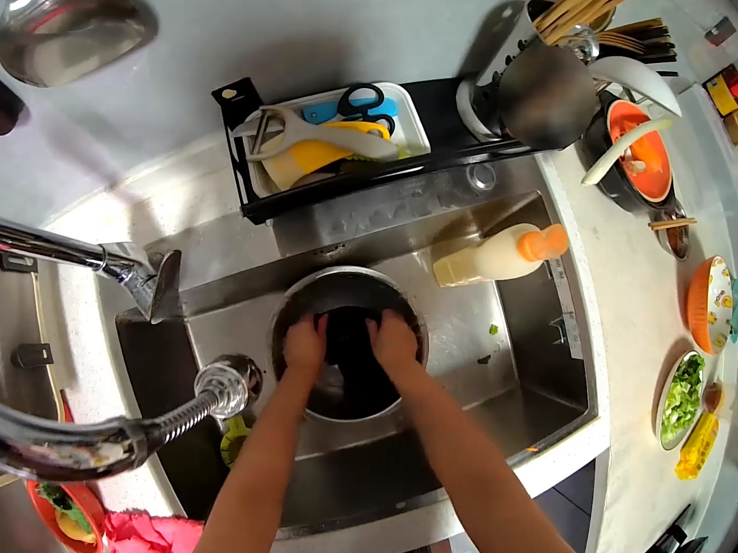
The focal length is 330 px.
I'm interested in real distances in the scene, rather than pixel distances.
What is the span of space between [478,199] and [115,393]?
0.570m

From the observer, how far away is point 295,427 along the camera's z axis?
0.407m

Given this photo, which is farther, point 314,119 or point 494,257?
point 494,257

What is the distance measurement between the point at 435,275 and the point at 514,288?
0.536 ft

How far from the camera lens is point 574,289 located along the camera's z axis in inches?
16.26

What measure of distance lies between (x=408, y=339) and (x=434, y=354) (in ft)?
0.492

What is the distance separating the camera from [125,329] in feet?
1.210

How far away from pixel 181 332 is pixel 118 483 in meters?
0.316

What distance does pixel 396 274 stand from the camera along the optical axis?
60.9 centimetres

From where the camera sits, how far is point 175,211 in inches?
14.48

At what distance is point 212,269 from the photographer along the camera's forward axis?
0.364 meters

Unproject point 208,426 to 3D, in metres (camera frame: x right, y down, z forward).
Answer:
(-0.296, 0.287, 0.513)

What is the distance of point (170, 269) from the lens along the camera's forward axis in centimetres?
26.4

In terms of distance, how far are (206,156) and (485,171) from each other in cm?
36.3

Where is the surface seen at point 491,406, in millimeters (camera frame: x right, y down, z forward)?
(272, 279, 633)

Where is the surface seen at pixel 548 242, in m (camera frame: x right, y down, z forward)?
(0.192, -0.036, 0.307)

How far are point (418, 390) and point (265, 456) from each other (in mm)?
215

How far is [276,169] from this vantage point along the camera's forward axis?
0.296 metres

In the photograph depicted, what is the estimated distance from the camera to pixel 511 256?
39.1 centimetres
